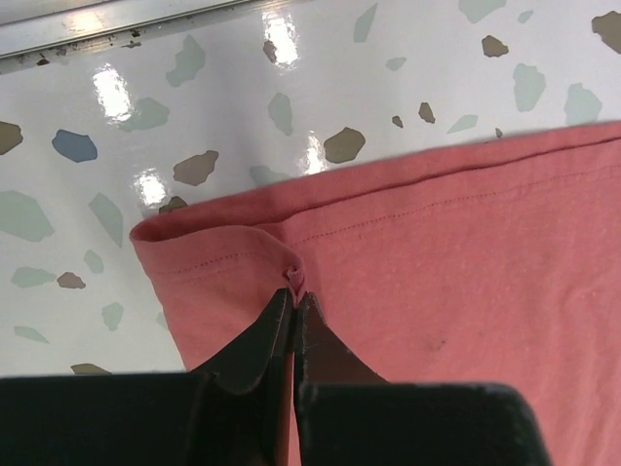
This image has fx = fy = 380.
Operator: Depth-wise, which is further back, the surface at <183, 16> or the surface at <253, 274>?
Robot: The surface at <253, 274>
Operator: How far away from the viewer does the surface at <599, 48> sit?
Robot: 17.0 centimetres
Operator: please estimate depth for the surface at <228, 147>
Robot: 16.0 centimetres
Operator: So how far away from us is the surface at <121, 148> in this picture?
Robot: 15.3 centimetres
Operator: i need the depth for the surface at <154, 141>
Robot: 15.4 centimetres
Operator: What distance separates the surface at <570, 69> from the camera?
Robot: 17.2 centimetres
